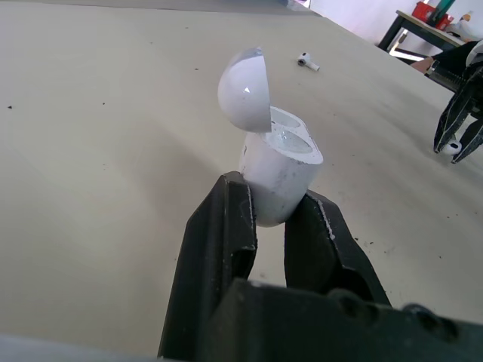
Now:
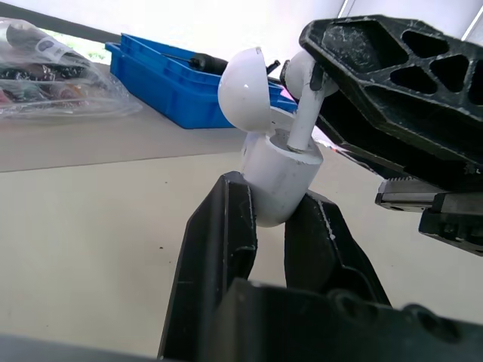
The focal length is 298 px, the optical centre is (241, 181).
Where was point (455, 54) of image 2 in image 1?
out of view
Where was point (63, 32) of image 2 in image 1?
out of view
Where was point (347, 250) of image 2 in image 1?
on the gripper
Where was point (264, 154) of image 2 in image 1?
moved
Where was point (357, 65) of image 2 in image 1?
moved
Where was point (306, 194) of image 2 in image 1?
on the gripper
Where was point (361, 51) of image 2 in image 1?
out of view
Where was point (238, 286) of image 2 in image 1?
on the gripper
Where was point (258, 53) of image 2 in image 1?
moved
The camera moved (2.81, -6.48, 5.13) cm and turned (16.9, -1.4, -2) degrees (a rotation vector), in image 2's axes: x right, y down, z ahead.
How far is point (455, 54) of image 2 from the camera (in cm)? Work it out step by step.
In image 1: out of view, so can't triangulate
Depth by eye ≈ 6.0 cm
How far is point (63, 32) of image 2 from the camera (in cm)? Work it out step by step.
In image 1: out of view, so can't triangulate
Depth by eye ≈ 62.0 cm
